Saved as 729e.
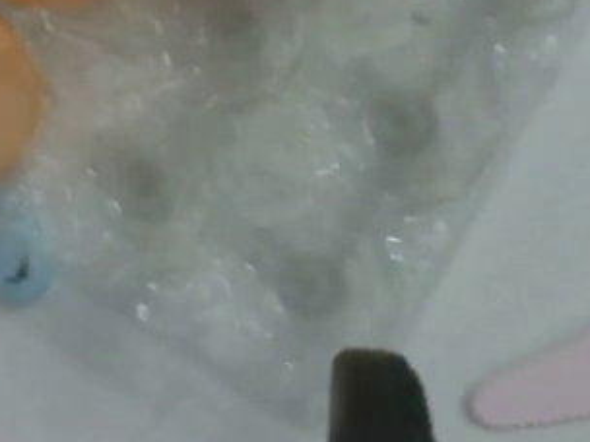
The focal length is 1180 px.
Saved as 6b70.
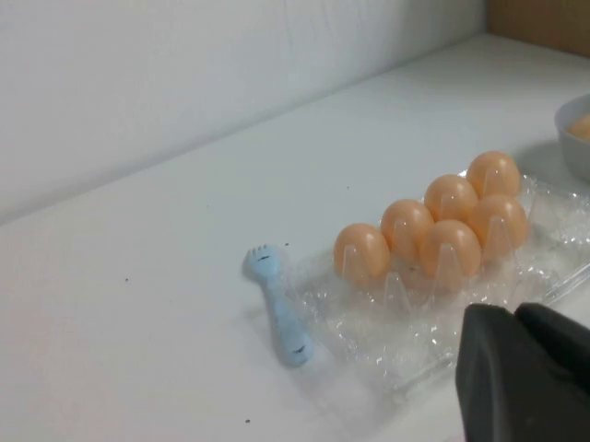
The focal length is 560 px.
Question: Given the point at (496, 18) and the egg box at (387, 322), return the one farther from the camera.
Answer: Comparing the egg box at (387, 322) and the point at (496, 18), the more distant object is the point at (496, 18).

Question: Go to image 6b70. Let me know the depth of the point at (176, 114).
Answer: The camera sees the point at (176, 114) at a depth of 0.741 m.

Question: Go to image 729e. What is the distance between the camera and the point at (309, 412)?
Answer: The distance between the lens and the point at (309, 412) is 0.311 m.

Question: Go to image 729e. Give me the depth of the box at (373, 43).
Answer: The depth at the box at (373, 43) is 0.296 m.

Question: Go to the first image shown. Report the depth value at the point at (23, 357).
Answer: Relative to the camera, the point at (23, 357) sits at a depth of 0.321 m.

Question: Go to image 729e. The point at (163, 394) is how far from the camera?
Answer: Measured from the camera, the point at (163, 394) is 0.317 m away.

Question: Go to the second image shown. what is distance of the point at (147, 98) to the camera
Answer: As far as I can tell, the point at (147, 98) is 0.715 m from the camera.

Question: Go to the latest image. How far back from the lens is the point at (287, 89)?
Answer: The picture puts the point at (287, 89) at a depth of 0.799 m.

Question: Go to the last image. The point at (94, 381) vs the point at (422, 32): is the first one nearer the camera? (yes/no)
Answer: Yes.

